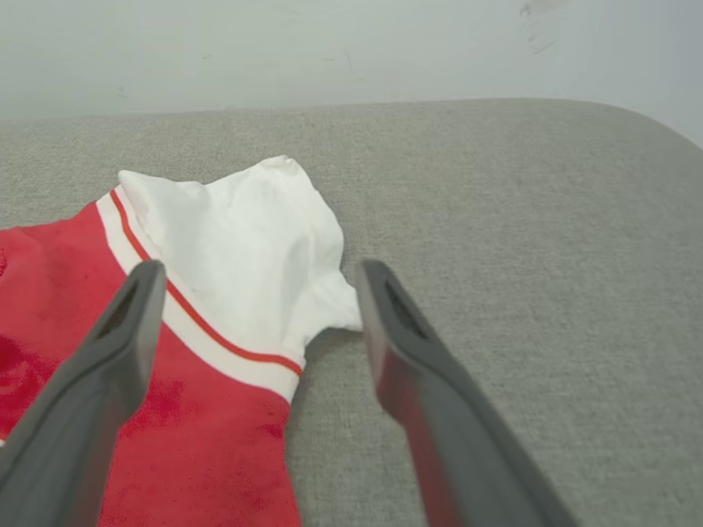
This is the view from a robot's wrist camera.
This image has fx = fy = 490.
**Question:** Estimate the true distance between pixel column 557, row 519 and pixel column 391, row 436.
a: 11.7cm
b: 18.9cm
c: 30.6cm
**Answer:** a: 11.7cm

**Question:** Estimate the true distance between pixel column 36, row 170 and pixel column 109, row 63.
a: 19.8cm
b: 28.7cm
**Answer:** b: 28.7cm

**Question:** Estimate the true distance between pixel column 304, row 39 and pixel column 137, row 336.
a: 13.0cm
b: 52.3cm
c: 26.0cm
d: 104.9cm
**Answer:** b: 52.3cm

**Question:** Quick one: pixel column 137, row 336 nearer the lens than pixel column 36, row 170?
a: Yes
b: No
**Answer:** a: Yes

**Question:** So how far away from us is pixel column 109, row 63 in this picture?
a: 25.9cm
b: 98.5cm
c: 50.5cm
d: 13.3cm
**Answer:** c: 50.5cm

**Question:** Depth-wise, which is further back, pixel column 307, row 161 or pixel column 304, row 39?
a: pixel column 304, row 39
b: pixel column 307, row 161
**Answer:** a: pixel column 304, row 39

